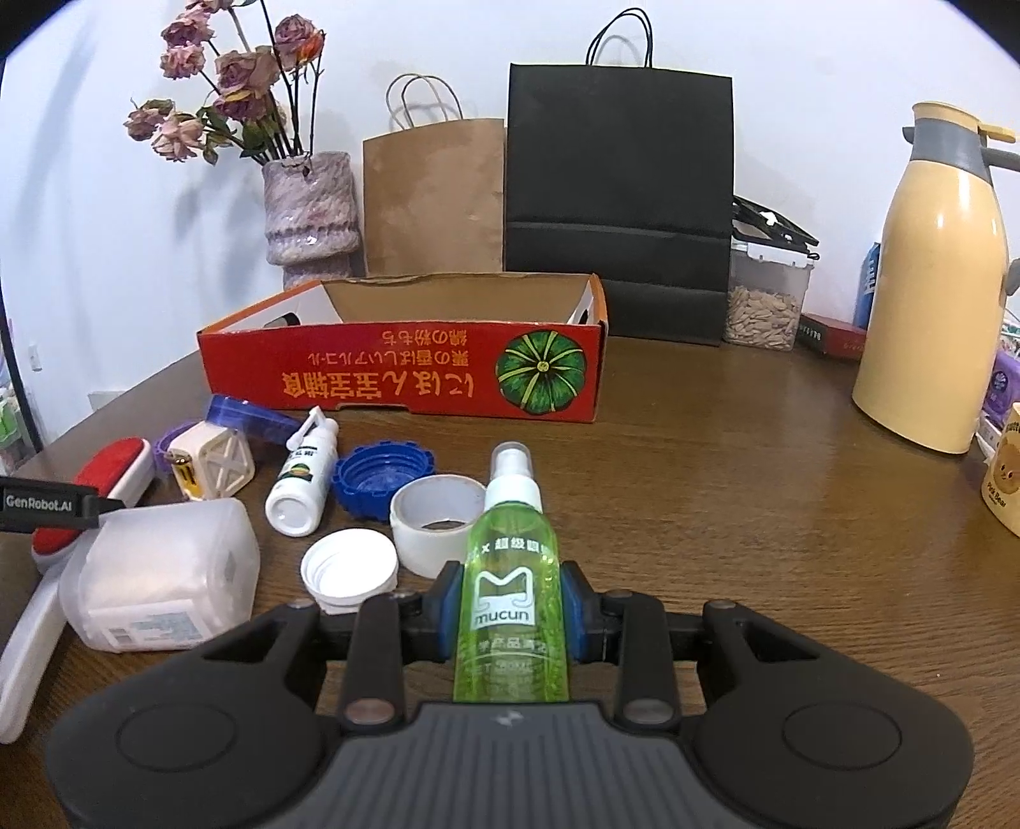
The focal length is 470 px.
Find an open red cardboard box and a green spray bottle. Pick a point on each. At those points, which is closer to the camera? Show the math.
Open red cardboard box: pixel (402, 377), depth ≈ 31.6 cm
Green spray bottle: pixel (510, 594), depth ≈ 11.8 cm
Comparison: 11.8 < 31.6
Answer: green spray bottle
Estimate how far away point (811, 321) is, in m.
0.499
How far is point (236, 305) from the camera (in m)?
0.707
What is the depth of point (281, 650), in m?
0.069
